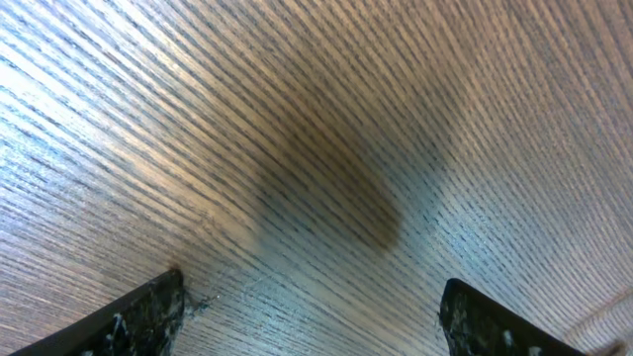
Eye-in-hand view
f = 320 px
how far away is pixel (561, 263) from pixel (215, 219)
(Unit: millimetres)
about 133 millimetres

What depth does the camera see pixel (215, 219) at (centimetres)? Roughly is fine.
about 9 centimetres

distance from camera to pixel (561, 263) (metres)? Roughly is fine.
about 0.13 metres

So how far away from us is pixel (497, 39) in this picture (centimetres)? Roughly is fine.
about 8 centimetres

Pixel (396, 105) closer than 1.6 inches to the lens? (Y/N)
N

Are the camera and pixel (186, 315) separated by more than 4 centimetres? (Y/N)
Y

